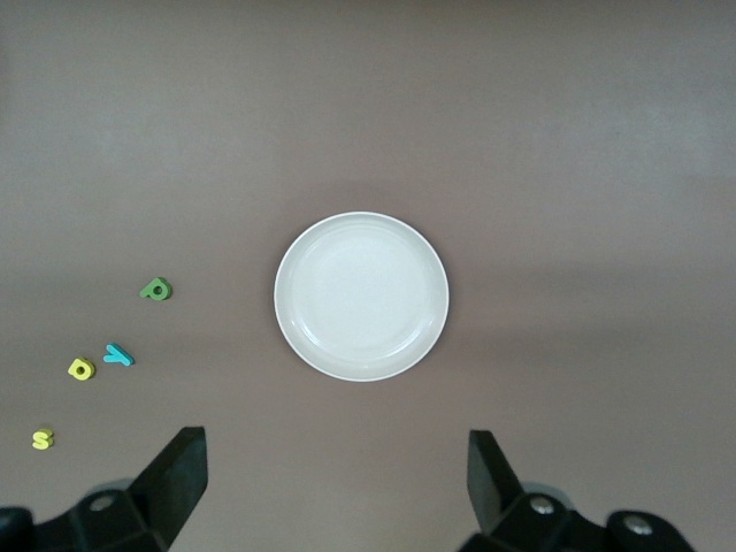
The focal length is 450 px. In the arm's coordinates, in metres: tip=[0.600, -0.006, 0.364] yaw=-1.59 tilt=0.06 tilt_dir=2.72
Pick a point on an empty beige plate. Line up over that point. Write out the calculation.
Empty beige plate: at (361, 294)
Spot straight below the gripper: (365, 277)
Gap right in the picture ≈ -0.005 m
Gap up in the picture ≈ -0.021 m
Picture right, in the arm's axes = (cos(yaw), sin(yaw)) = (cos(-1.59), sin(-1.59)) = (-0.019, -1.000)
Picture up, in the arm's axes = (-sin(yaw), cos(yaw)) = (1.000, -0.019)
Move = gap right × picture right + gap up × picture up = -0.005 × (-0.019, -1.000) + (-0.021) × (1.000, -0.019) = (-0.021, 0.005) m
Goal = tip + move = (0.600, -0.006) + (-0.021, 0.005) = (0.579, -0.001) m
Length of the move = √((-0.021)² + 0.005²) = 0.022 m
Lined up already (within 0.02 m)? 0.022 ≥ 0.02, so no
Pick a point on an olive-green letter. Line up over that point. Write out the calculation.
Olive-green letter: at (156, 289)
Spot straight below the gripper: (365, 277)
Gap right in the picture ≈ -0.251 m
Gap up in the picture ≈ -0.012 m
Picture right, in the arm's axes = (cos(yaw), sin(yaw)) = (cos(-1.59), sin(-1.59)) = (-0.019, -1.000)
Picture up, in the arm's axes = (-sin(yaw), cos(yaw)) = (1.000, -0.019)
Move = gap right × picture right + gap up × picture up = -0.251 × (-0.019, -1.000) + (-0.012) × (1.000, -0.019) = (-0.007, 0.251) m
Goal = tip + move = (0.600, -0.006) + (-0.007, 0.251) = (0.593, 0.245) m
Length of the move = √((-0.007)² + 0.251²) = 0.251 m
Lined up already (within 0.02 m)? 0.251 ≥ 0.02, so no
